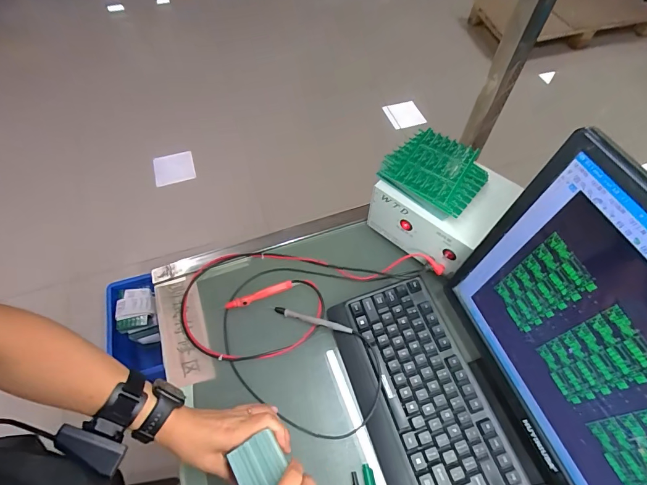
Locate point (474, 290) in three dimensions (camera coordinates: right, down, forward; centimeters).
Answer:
(20.1, 6.5, 49.1)

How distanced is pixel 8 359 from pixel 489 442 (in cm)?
53.8

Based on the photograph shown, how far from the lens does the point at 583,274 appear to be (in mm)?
346

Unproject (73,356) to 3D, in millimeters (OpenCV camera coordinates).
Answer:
(-251, 115, 370)

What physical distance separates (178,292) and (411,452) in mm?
432

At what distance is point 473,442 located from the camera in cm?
46.5

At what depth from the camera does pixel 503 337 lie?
461 millimetres

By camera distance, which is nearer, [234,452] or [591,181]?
[591,181]

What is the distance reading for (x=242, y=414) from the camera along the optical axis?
0.454 meters

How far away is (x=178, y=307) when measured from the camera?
23.92 inches

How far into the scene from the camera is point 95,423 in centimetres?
39.2

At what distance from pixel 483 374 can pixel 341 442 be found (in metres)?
0.232

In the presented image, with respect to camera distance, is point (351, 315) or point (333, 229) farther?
point (333, 229)

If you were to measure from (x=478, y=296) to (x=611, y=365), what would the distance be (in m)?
0.166

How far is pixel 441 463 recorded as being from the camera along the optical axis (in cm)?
46.0

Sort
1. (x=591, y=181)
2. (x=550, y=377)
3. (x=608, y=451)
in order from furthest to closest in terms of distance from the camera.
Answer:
(x=550, y=377), (x=608, y=451), (x=591, y=181)

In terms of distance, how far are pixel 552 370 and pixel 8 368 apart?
548mm

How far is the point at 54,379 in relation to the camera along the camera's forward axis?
0.366 meters

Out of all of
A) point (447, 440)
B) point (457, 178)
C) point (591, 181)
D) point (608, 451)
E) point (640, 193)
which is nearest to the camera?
point (640, 193)

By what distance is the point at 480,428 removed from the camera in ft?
1.563

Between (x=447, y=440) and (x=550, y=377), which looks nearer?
(x=550, y=377)

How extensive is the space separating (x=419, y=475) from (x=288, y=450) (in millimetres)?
167

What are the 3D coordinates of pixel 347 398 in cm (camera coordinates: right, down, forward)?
(6.1, 39.7, 93.8)
